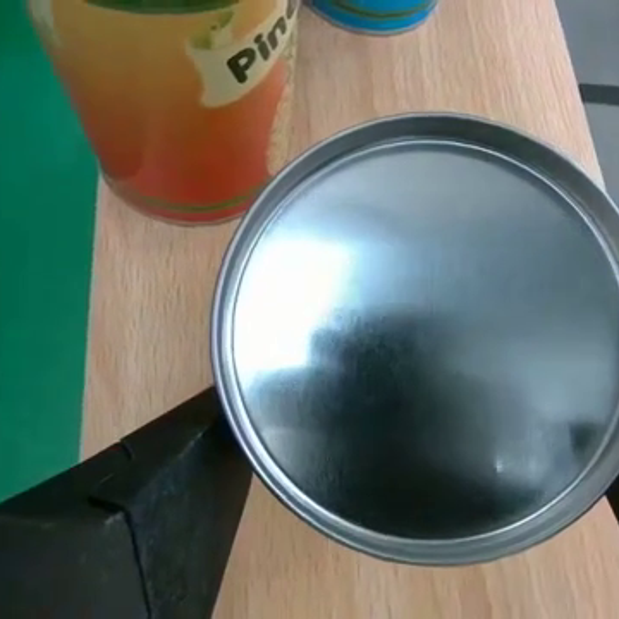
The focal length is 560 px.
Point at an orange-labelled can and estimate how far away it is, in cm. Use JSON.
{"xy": [174, 67], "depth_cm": 12.4}
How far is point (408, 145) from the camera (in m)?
0.086
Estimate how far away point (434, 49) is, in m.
0.242
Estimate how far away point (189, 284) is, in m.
0.185
